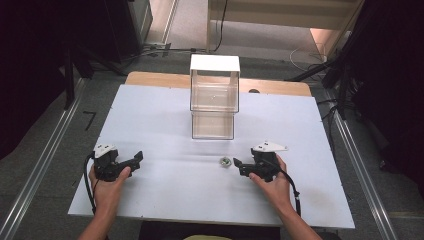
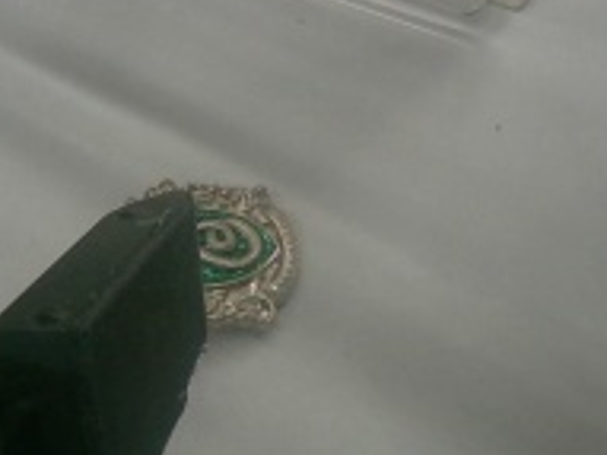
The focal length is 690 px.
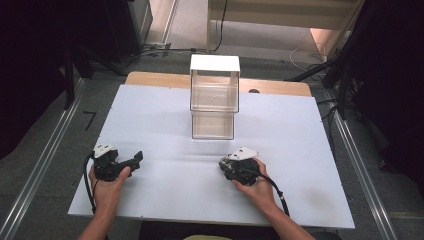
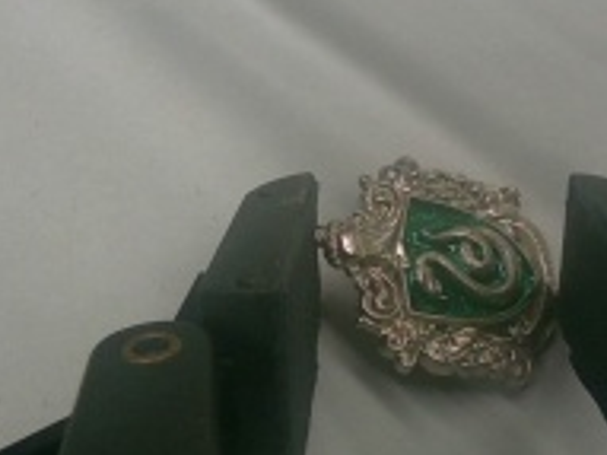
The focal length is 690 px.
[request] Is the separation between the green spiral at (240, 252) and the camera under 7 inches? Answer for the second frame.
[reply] Yes
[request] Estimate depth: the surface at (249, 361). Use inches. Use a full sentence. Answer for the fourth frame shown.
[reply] The range from the camera to the surface at (249, 361) is 2.8 inches.
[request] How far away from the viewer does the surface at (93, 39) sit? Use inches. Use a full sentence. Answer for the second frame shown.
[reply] The distance between the lens and the surface at (93, 39) is 7.6 inches.
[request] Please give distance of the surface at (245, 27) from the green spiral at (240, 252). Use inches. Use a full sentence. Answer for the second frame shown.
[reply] Between the surface at (245, 27) and the green spiral at (240, 252), the distance is 2.9 inches.
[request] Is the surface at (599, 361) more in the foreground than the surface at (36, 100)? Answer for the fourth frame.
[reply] Yes
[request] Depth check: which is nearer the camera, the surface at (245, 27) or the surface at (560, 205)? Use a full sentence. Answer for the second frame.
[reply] From the camera's viewpoint, the closer of the surface at (245, 27) and the surface at (560, 205) is the surface at (560, 205).
